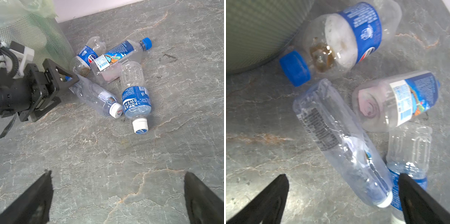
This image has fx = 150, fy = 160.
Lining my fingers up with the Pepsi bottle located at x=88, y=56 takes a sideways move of 3.2 inches to the left.
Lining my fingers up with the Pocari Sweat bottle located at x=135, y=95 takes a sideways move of 1.7 inches to the right.
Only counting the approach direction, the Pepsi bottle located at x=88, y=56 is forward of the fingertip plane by 15.6 inches.
